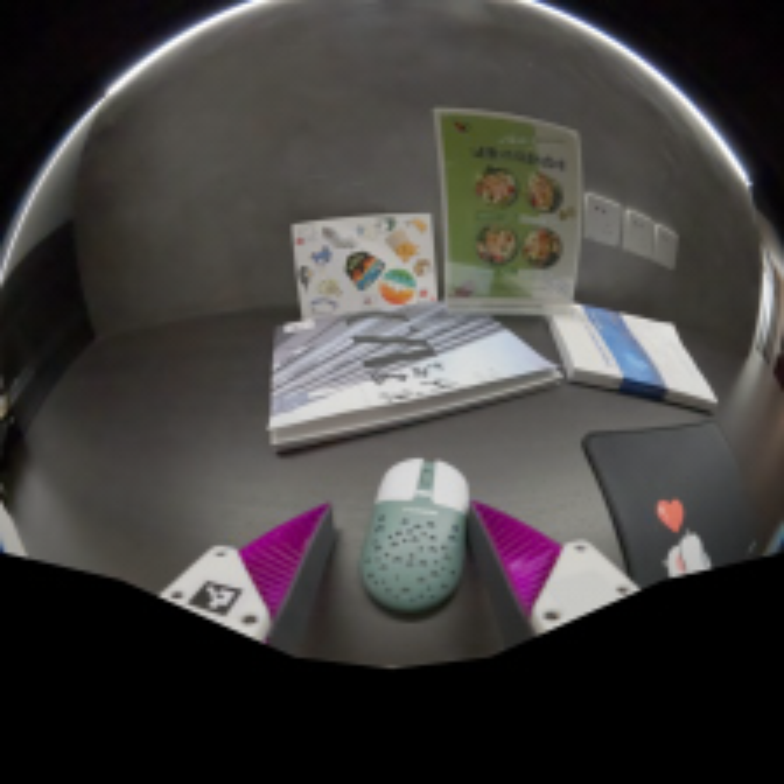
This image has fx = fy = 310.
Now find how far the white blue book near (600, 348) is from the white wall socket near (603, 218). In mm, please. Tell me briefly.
roughly 276 mm
